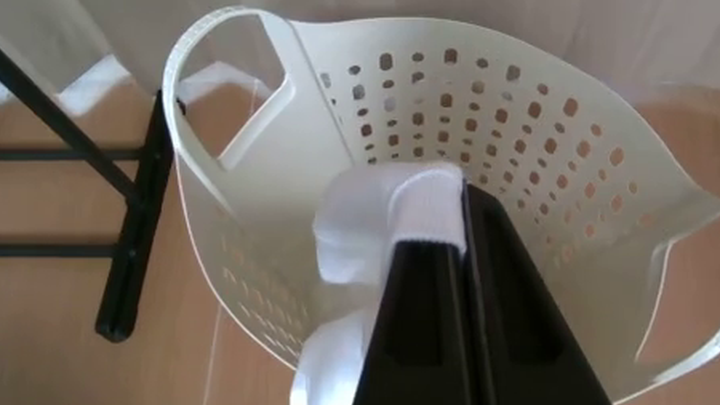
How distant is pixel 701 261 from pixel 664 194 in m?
0.347

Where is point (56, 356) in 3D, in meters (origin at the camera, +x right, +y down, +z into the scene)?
(-0.394, 0.202, 0.715)

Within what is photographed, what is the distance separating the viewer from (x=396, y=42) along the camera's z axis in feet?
1.697

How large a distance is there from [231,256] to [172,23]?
454 millimetres

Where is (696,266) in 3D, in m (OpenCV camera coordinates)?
(0.463, 0.087, 0.670)

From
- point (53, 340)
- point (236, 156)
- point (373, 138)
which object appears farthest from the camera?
point (53, 340)

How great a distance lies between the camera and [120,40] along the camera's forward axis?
765mm

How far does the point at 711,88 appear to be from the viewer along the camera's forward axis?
29.08 inches

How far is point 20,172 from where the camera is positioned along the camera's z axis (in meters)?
0.863

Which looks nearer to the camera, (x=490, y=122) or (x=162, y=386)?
(x=490, y=122)

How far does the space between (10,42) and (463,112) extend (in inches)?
25.54

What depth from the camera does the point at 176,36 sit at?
793 mm

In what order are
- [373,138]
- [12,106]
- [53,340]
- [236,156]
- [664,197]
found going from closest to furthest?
1. [664,197]
2. [236,156]
3. [373,138]
4. [53,340]
5. [12,106]

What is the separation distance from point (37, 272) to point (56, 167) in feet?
0.572

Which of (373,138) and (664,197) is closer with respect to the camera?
(664,197)

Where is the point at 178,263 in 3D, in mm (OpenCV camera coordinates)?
(-253, 87, 762)

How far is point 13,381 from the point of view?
27.75 inches

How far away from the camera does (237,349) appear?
69.4 centimetres

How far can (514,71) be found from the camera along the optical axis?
52.2cm

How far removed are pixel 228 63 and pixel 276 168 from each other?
372mm

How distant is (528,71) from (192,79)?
56.6 centimetres

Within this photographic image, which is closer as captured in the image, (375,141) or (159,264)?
(375,141)

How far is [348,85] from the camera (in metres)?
0.538
